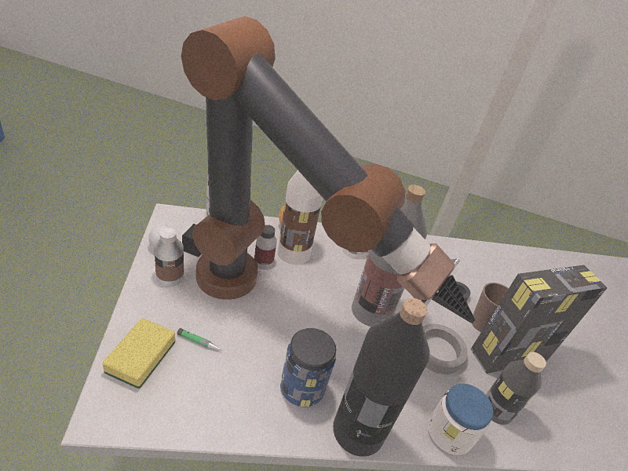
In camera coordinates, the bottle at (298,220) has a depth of 968 millimetres.
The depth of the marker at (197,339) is 844 millimetres.
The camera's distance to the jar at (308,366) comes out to 716 millimetres.
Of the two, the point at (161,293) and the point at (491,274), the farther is the point at (491,274).
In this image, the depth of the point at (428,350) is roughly 617 millimetres.
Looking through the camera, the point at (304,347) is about 736 millimetres away.
